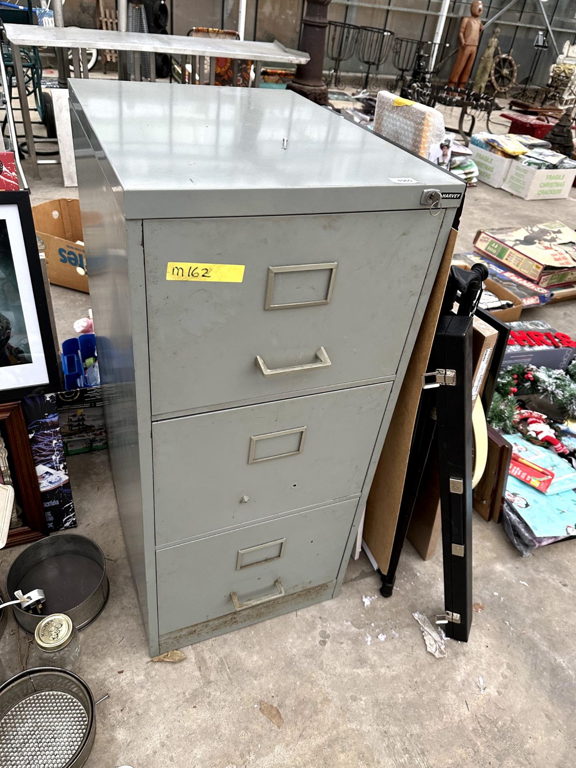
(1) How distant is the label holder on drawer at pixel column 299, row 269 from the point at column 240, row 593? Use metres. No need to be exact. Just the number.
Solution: 0.70
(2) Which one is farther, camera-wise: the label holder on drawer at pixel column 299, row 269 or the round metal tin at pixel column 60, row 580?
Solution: round metal tin
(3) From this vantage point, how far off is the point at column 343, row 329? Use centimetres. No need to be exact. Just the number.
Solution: 107
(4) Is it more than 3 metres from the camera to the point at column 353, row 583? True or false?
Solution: false
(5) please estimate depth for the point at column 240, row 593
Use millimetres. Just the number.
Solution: 1355
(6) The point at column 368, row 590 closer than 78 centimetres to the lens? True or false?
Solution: false
